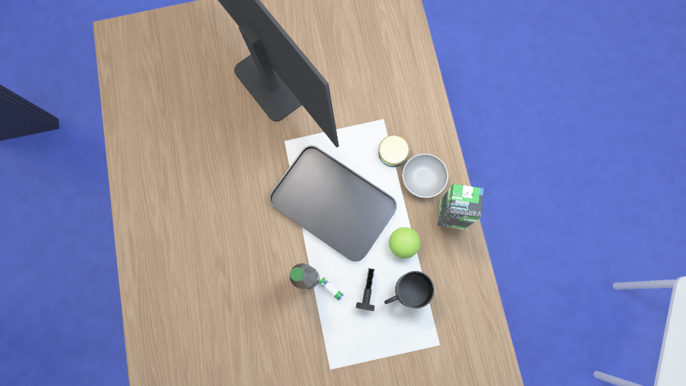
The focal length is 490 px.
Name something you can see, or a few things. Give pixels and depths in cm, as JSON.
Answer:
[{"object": "box", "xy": [460, 207], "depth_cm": 112.5}, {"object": "bottle", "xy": [304, 276], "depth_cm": 110.0}, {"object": "battery", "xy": [331, 289], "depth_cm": 127.4}, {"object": "tray", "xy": [333, 203], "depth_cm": 133.9}]

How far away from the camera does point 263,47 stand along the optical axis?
3.898ft

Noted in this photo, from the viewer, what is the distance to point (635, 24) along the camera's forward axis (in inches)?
92.41

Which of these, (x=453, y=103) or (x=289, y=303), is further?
(x=453, y=103)

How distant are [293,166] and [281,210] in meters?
0.127

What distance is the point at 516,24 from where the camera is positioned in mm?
2373

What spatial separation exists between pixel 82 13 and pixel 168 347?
1.989 metres

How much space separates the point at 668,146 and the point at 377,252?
66.79 inches

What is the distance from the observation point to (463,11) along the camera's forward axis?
240.1 centimetres

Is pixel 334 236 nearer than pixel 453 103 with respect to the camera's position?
Yes

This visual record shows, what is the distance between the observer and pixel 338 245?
1314 mm

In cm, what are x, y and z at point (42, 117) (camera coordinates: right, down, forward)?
(-137.5, -34.5, 223.8)

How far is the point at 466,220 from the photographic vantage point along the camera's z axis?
1185mm

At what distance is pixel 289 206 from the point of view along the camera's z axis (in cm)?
134.2

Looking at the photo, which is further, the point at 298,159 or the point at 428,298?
the point at 298,159

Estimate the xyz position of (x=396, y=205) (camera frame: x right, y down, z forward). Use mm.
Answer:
(143, 34, 1315)

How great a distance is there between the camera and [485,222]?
85.87 inches

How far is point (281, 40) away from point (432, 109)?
0.574 meters
